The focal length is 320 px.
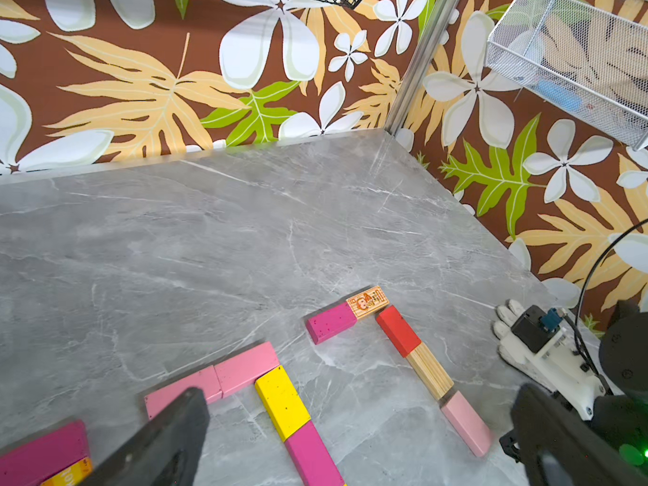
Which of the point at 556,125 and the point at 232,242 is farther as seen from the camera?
the point at 556,125

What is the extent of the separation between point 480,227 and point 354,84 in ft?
1.304

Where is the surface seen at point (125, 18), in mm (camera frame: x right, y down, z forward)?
(-237, -256, 402)

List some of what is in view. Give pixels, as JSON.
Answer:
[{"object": "orange block", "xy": [67, 478]}]

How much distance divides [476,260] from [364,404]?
0.350 meters

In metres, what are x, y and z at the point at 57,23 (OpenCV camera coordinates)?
(-0.291, -0.229, 0.377)

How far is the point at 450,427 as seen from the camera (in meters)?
0.376

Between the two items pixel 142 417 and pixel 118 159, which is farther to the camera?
pixel 118 159

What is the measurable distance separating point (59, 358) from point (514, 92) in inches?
30.47

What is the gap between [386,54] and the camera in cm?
66.4

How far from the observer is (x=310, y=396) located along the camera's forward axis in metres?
0.361

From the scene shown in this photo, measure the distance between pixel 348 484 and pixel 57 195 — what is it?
0.464 metres

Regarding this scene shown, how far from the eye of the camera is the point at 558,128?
54.0cm

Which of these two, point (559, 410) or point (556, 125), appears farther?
point (556, 125)

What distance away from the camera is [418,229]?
58.6 cm

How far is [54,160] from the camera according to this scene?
0.478 meters

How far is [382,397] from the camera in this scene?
0.378m

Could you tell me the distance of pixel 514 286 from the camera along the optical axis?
1.842 ft
